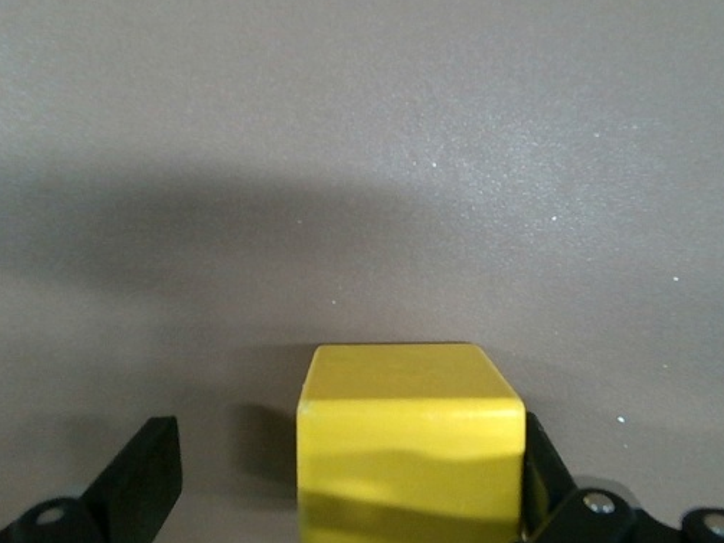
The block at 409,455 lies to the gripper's right.
